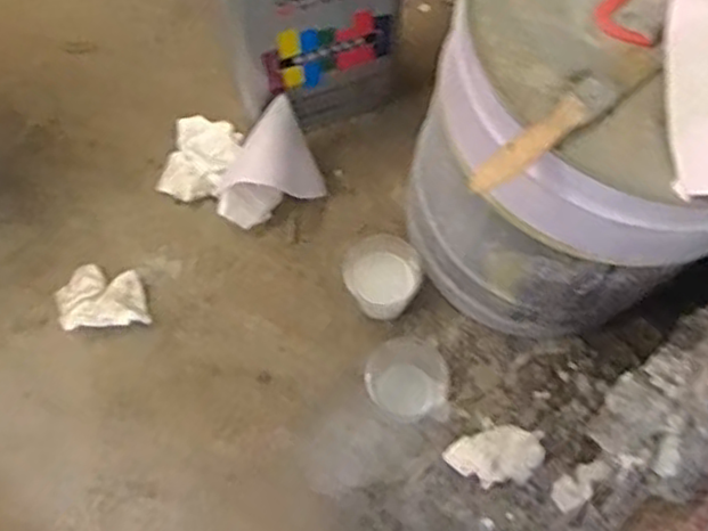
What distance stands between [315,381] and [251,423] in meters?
0.071

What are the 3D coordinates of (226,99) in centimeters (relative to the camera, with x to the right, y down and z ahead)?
(-14.3, -18.6, 85.0)

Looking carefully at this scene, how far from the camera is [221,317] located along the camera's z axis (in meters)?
0.780

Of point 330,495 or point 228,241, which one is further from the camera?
point 228,241

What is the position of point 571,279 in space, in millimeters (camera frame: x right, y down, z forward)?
(166, 10, 599)

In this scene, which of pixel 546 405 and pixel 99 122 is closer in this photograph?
pixel 546 405

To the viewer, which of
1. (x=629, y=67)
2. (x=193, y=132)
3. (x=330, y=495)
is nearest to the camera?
(x=629, y=67)

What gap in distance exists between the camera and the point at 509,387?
75.0cm

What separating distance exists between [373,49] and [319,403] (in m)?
0.348

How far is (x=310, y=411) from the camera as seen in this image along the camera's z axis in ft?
2.458

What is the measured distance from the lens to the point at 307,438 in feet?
2.438

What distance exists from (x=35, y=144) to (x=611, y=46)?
2.042ft

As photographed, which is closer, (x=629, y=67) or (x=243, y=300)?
(x=629, y=67)

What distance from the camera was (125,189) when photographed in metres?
0.824

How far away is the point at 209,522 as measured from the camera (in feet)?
2.373

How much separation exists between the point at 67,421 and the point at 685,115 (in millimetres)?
598

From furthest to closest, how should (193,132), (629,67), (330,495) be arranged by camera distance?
(193,132), (330,495), (629,67)

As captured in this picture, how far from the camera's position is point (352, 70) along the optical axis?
771 millimetres

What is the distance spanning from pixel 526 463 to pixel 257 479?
243 millimetres

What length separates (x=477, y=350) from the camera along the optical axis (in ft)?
2.510

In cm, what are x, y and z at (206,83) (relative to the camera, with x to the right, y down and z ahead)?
(-16.6, -20.5, 85.6)

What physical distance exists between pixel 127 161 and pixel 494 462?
1.591 feet

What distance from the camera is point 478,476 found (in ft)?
2.367
